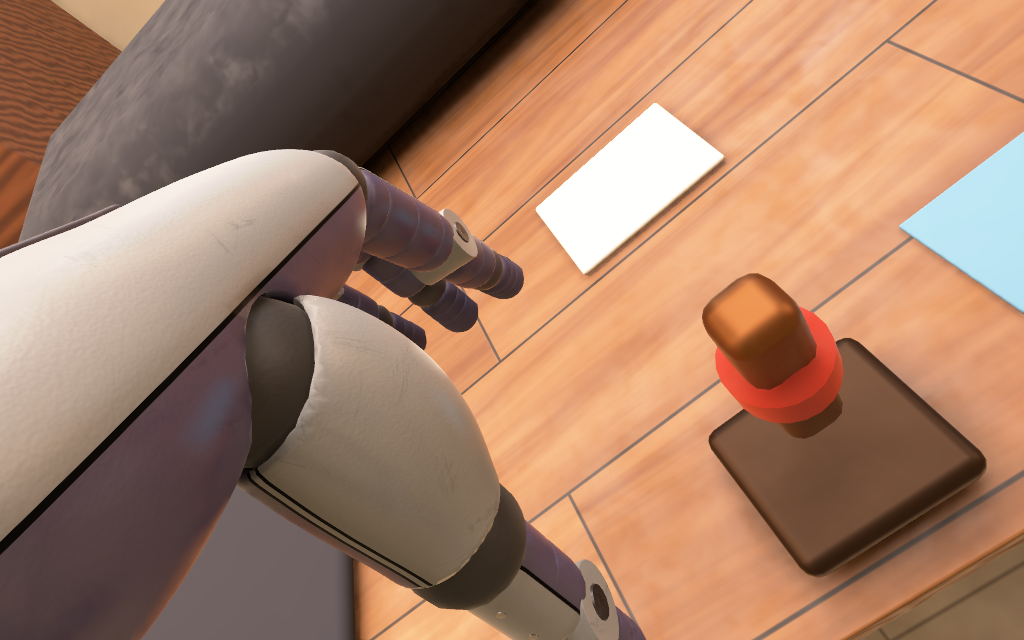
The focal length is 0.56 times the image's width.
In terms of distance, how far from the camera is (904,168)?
1.229ft

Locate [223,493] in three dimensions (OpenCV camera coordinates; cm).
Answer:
(-3.3, 2.0, 6.7)

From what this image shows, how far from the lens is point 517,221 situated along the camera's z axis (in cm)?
55.6

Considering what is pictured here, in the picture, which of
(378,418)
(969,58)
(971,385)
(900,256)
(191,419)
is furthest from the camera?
(969,58)

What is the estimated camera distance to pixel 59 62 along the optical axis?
6.268 ft

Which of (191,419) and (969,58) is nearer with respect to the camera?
(191,419)

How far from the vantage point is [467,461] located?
0.095 m

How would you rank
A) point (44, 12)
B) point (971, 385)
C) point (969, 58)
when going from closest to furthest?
point (971, 385) < point (969, 58) < point (44, 12)

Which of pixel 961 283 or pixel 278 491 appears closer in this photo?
pixel 278 491

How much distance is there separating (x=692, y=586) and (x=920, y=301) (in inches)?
8.27

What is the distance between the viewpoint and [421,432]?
0.087 meters

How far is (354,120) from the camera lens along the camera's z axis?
64.6 cm

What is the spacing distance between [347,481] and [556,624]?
0.061m

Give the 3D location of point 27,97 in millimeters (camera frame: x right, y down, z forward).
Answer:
(-1361, -625, 1654)

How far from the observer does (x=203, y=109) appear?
60.9cm

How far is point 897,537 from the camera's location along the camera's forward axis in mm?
299

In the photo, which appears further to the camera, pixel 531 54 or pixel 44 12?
pixel 44 12

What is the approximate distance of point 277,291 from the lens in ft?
0.282

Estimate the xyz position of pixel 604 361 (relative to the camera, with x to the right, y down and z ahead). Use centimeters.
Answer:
(6.9, 3.1, 43.9)

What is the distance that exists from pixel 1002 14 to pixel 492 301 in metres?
0.409

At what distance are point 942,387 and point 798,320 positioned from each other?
0.670ft

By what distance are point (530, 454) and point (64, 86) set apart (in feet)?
7.066
